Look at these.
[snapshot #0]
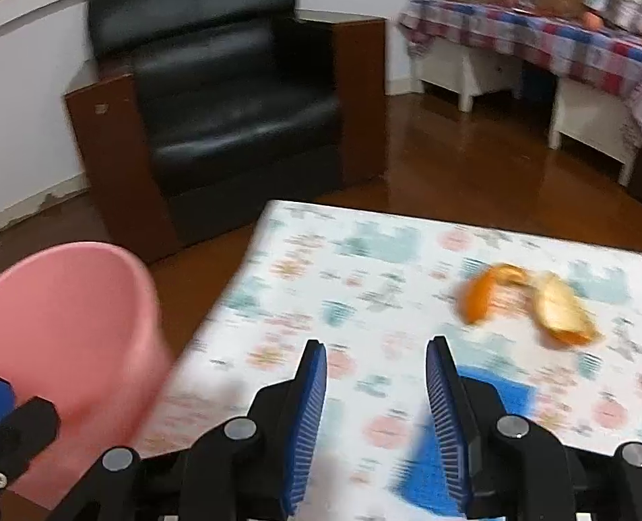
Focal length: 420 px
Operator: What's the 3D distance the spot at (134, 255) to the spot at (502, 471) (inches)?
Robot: The segment joining the spot at (134, 255) and the spot at (502, 471) has a length of 46.3 in.
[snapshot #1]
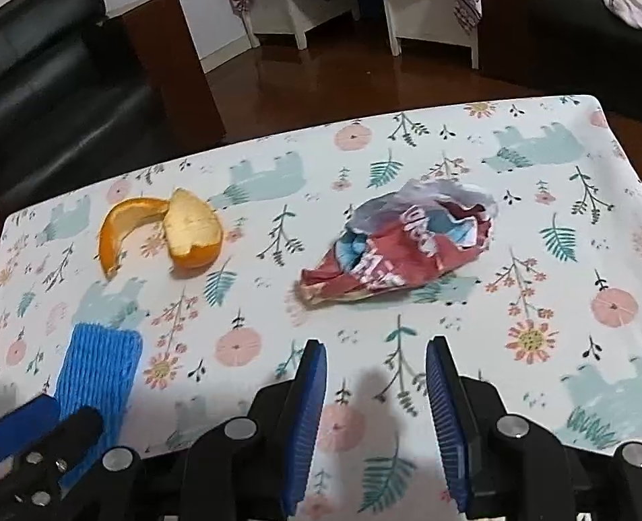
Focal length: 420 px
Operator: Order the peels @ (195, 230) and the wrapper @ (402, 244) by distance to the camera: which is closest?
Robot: Comparing the peels @ (195, 230) with the wrapper @ (402, 244), the nearer to the camera is the wrapper.
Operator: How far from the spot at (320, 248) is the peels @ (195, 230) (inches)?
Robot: Between the peels @ (195, 230) and the spot at (320, 248), the distance is 3.0 in.
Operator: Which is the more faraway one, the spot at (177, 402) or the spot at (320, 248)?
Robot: Comparing the spot at (177, 402) with the spot at (320, 248), the object at greater depth is the spot at (320, 248).
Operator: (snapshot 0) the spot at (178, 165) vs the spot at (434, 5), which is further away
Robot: Comparing the spot at (178, 165) with the spot at (434, 5), the object at greater depth is the spot at (434, 5).
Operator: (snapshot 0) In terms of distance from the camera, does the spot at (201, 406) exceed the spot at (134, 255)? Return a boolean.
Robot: False
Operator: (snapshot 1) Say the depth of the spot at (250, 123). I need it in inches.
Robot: Judging by eye, the spot at (250, 123) is 54.2 in from the camera.
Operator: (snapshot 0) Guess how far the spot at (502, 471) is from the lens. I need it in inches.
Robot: The photo places the spot at (502, 471) at a depth of 2.6 in.
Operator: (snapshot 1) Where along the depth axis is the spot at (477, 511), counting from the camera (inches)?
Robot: The spot at (477, 511) lies at roughly 2.5 in from the camera.
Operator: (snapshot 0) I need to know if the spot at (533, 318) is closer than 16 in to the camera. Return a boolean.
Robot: True
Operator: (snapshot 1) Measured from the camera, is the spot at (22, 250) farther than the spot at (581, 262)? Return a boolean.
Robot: True
